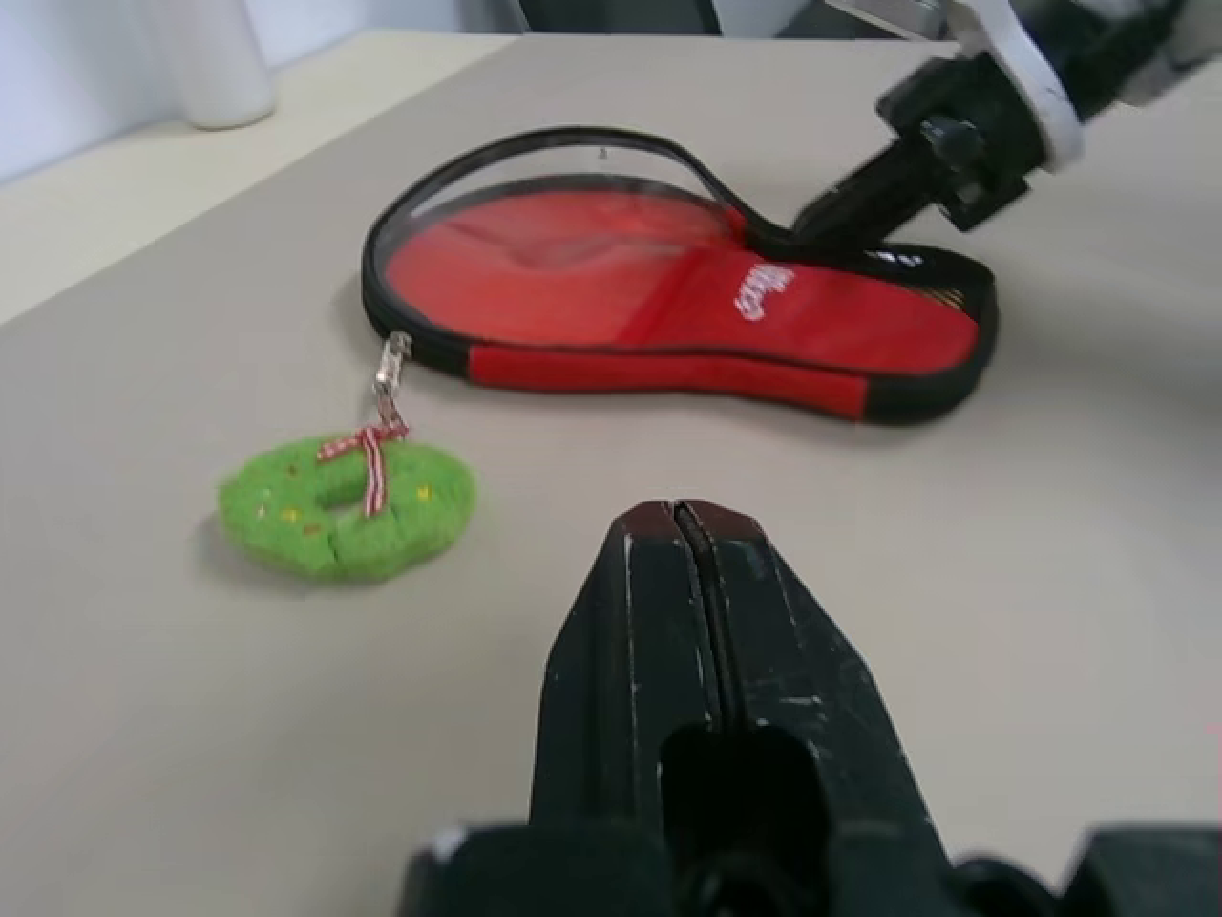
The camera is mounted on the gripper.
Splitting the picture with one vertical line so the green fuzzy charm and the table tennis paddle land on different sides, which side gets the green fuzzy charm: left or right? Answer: left
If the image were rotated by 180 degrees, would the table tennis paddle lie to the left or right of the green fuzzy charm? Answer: left
